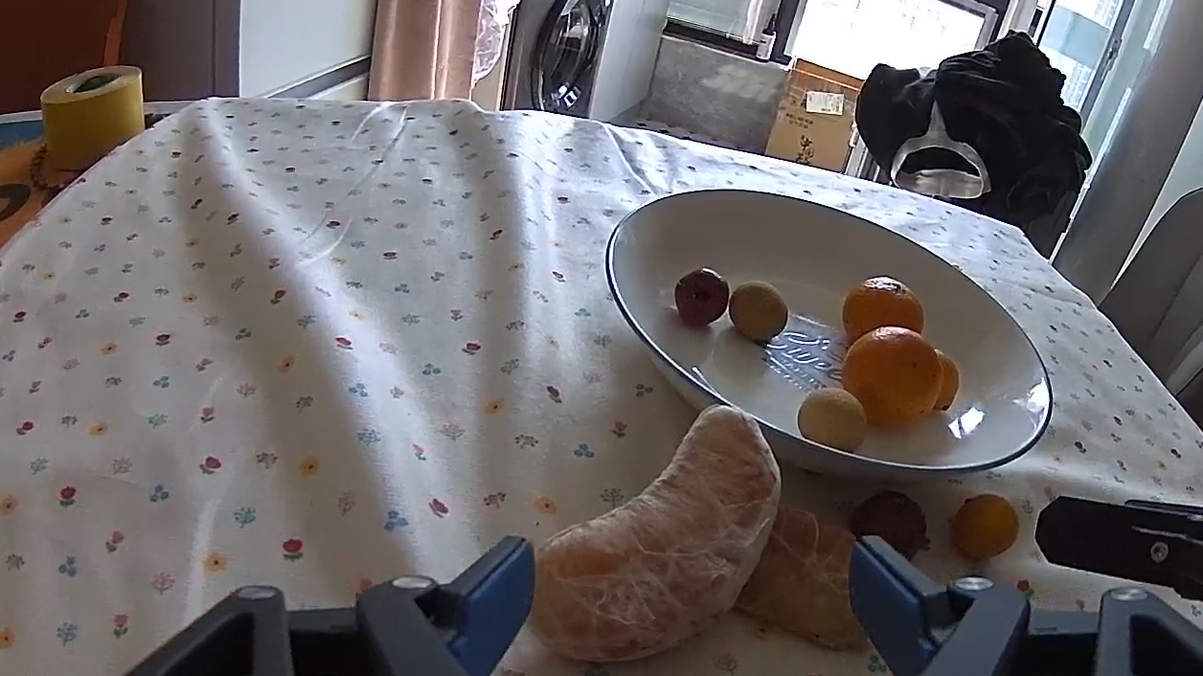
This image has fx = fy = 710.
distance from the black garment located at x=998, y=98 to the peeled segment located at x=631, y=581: 1.228 meters
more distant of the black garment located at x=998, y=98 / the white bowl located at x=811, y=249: the black garment
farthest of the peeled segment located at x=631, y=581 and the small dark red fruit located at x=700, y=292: the small dark red fruit
